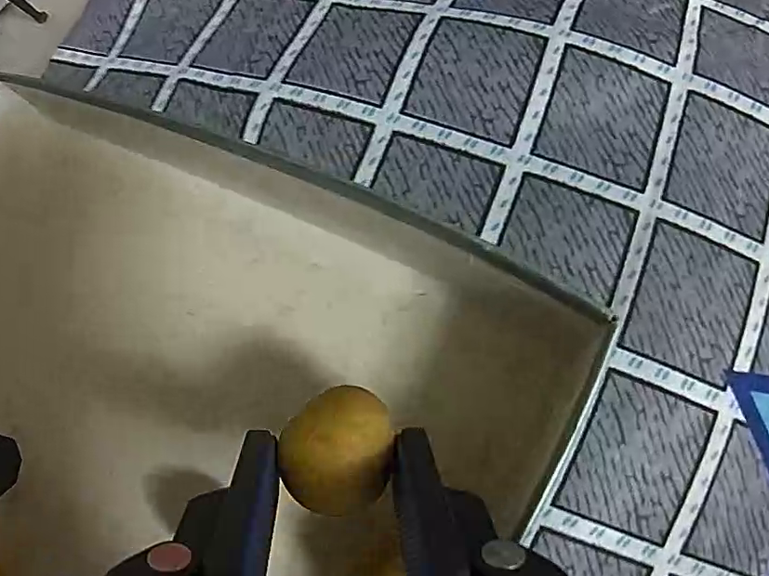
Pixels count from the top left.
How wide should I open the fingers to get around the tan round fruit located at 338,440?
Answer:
0.9 inches
